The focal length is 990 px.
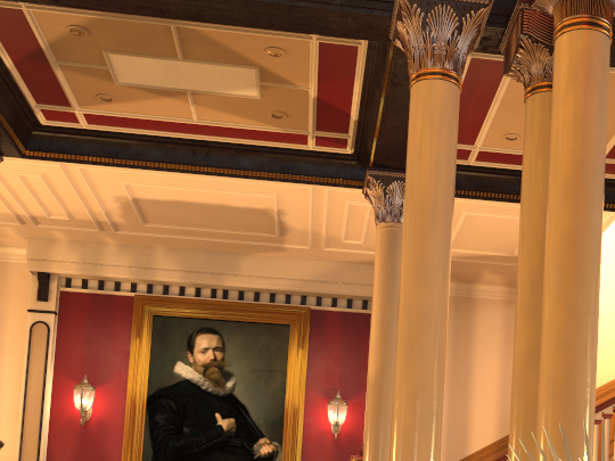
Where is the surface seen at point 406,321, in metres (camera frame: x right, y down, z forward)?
(0.65, 0.59, 6.77)

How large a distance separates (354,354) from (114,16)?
7.34 m

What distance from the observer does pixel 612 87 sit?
8.97m

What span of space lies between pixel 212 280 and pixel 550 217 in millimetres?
9100

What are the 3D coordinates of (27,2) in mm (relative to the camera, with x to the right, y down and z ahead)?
(-1992, -1540, 8078)

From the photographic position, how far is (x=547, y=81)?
7269mm

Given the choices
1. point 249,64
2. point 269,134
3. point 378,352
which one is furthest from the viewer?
point 269,134

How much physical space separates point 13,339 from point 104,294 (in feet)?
4.83

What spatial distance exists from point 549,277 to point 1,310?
36.0ft

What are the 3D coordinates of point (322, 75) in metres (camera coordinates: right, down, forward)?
(0.13, -1.30, 9.33)

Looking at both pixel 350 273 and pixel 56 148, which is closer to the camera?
pixel 56 148

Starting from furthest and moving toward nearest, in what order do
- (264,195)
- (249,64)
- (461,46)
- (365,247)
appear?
(365,247), (264,195), (249,64), (461,46)

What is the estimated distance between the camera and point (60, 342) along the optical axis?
1488 centimetres

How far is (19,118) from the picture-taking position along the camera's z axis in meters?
10.6

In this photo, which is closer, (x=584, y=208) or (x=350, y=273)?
(x=584, y=208)

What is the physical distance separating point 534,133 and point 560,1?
3.08ft

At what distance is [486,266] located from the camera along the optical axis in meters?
14.5

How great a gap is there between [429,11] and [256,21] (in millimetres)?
1368

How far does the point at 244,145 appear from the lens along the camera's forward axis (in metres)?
10.8

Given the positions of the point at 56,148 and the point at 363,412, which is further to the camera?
the point at 363,412

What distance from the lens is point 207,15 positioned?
7.97m

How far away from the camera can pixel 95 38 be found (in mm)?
9130

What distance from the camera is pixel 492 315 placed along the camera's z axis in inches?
603
